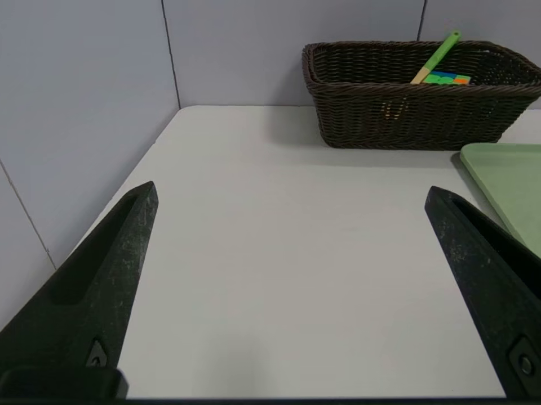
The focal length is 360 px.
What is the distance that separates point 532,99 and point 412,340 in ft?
1.10

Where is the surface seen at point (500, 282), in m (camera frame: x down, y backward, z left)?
(0.019, -0.085, -0.054)

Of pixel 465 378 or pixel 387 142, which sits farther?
pixel 387 142

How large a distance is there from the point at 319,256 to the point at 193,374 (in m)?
0.15

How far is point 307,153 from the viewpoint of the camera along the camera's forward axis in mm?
503

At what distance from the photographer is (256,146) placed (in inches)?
20.61

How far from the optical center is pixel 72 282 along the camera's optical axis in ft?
0.26

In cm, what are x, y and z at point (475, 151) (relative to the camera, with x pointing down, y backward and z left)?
(-6.8, -48.2, -27.1)

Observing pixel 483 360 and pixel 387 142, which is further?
pixel 387 142

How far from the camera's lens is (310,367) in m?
0.25

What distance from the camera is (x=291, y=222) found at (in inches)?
14.97

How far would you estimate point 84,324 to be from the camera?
0.07 m

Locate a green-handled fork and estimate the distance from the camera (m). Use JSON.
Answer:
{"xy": [435, 57], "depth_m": 0.545}

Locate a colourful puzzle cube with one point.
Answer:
[447, 79]

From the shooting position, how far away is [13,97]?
0.28 metres

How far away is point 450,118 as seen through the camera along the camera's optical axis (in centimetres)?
45.7

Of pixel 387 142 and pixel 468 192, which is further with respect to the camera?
pixel 387 142

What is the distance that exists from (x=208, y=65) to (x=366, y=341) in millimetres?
519

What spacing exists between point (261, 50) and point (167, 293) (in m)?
0.45
